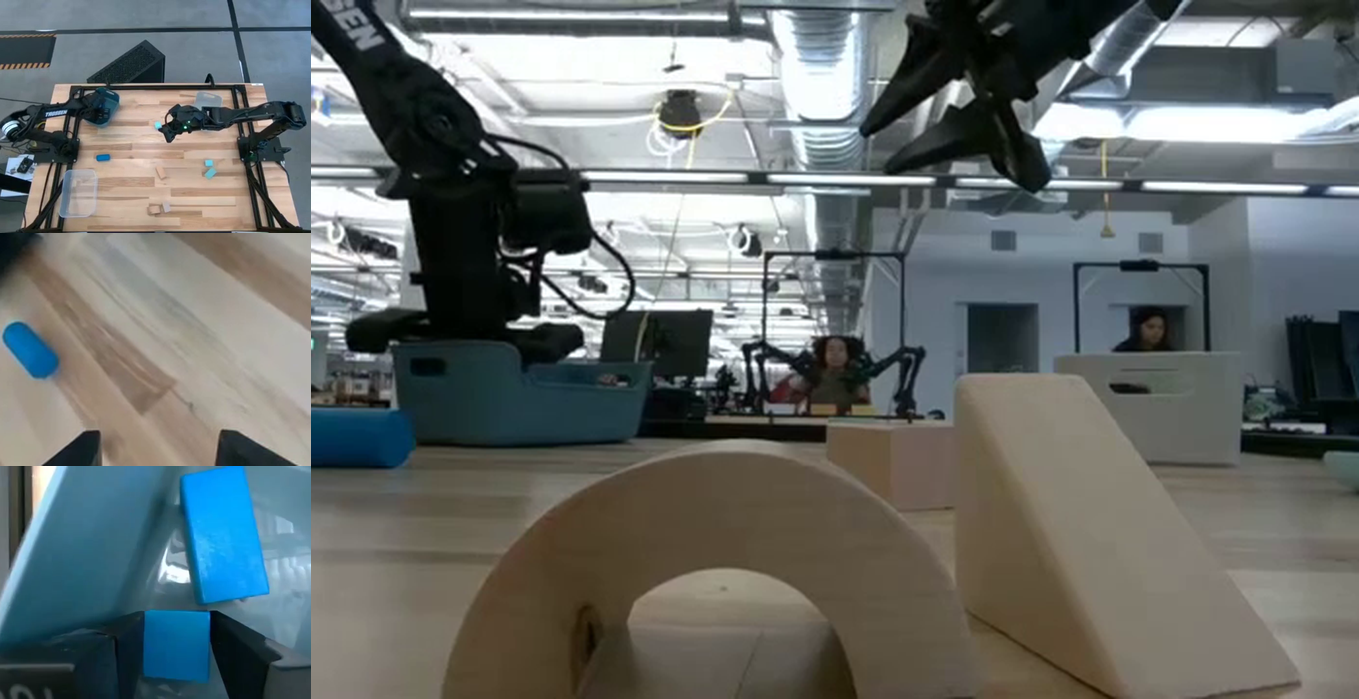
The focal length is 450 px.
<question>I'm wondering how far the point at 25,279 is from the point at 150,242. I need it in cm. Digits only.</question>
<answer>16.1</answer>
<question>How far off is the point at 136,294 from the point at 114,288? I need it in cm. Digits only.</question>
<answer>2.9</answer>
<question>What is the direct line distance between the point at 123,244 and the point at 100,373? I need it in cm. Digits only.</question>
<answer>14.0</answer>
<question>Depth to the point at 114,288, please. I need it in cm. Digits only.</question>
<answer>43.8</answer>
<question>From where this photo was taken, how far away is the point at 100,373? I need it in cm. Digits only.</question>
<answer>40.0</answer>
<question>Which is the closer of the two, the point at 25,279 or the point at 194,407?</question>
<answer>point at 194,407</answer>
